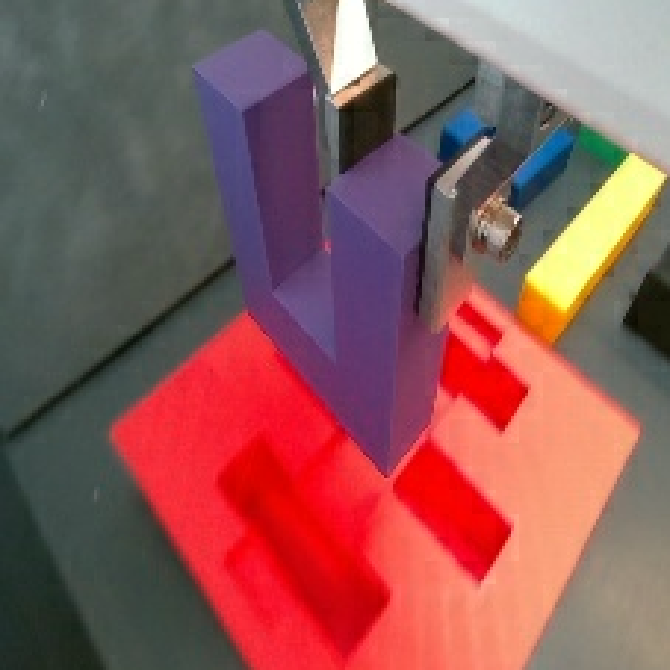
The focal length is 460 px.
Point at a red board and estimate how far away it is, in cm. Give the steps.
Location: (423, 594)
Endpoints: (230, 635), (555, 357)
Apparent size = sqrt((555 - 230)**2 + (635 - 357)**2) = 428 px
Physical size ~ 23.3 cm
Depth = focal length * physical size / apparent size = 460 * 23.3 / 428 = 25.0 cm
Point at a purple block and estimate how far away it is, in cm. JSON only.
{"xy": [343, 314], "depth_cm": 16.7}
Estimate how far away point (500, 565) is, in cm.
24.4
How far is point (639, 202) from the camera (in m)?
0.422
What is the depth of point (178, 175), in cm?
37.9
